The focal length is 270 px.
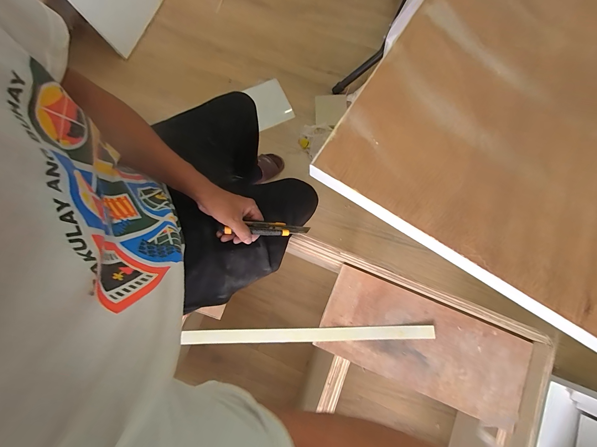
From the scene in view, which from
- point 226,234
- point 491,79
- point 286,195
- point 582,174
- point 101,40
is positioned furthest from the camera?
point 101,40

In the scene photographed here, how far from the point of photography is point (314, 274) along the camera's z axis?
41.74 inches

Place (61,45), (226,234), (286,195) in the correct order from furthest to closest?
(286,195) → (226,234) → (61,45)

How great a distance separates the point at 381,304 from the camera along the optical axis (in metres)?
0.64

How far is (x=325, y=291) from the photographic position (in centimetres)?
103.9

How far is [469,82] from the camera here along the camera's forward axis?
225 mm

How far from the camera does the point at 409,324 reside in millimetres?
628

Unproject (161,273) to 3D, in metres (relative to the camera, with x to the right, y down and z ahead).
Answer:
(-0.151, 0.055, 0.301)

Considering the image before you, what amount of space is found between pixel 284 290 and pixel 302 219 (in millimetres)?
530

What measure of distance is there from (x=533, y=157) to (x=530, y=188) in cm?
2.7

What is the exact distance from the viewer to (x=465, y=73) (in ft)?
0.75

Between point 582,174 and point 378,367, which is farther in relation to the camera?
point 378,367

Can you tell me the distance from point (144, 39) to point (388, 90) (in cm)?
150.4

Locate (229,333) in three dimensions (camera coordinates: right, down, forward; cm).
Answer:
(-16.2, 25.6, 63.4)

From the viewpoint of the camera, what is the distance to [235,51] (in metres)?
1.27

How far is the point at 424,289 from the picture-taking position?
618 millimetres

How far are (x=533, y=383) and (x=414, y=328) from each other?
0.26m

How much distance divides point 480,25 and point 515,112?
89 mm

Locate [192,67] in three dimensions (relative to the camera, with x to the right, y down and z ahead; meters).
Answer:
(-0.486, -0.715, 1.242)

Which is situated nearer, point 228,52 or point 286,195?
point 286,195

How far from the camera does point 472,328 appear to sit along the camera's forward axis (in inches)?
24.72

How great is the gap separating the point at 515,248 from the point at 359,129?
5.65 inches

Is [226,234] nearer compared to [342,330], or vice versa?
[226,234]
